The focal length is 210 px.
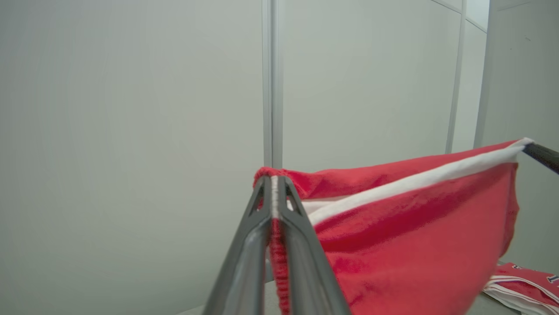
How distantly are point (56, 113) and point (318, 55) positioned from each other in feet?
2.334

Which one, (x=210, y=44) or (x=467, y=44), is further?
(x=467, y=44)

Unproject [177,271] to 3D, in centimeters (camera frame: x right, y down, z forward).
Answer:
(-29.5, 30.6, 60.8)

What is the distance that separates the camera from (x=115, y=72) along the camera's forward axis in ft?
1.539

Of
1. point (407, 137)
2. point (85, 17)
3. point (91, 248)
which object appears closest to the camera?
point (85, 17)

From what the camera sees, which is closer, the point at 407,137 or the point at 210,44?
the point at 210,44

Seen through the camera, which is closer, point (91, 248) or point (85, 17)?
point (85, 17)

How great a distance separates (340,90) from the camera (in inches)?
30.41

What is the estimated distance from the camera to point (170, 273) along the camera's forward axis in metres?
0.597

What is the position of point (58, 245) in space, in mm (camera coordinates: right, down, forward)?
(-512, 186, 466)

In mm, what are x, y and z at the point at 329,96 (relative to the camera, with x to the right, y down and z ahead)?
(174, -243, 756)

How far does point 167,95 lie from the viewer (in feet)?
1.729

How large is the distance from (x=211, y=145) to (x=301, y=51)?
0.407m

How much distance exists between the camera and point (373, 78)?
0.832m

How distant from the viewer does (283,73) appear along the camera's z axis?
66.3 centimetres

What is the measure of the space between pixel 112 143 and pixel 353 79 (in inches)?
30.42

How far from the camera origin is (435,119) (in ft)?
3.448

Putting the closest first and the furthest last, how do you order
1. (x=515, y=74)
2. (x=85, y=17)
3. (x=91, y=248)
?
(x=85, y=17)
(x=91, y=248)
(x=515, y=74)

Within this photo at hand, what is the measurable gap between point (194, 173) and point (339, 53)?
62.9 centimetres

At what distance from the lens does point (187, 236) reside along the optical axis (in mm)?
608

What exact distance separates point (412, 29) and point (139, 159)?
3.699 ft

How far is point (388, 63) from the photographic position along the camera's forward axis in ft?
2.800

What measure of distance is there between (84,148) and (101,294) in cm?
37.3
